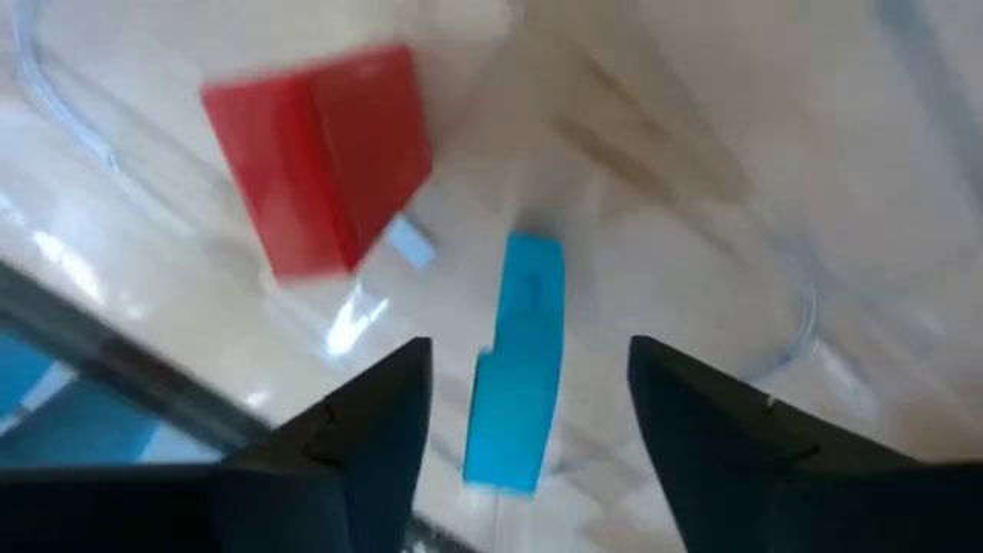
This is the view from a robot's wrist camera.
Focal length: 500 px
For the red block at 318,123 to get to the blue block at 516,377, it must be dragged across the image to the right.
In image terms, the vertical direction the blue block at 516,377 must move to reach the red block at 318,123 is up.
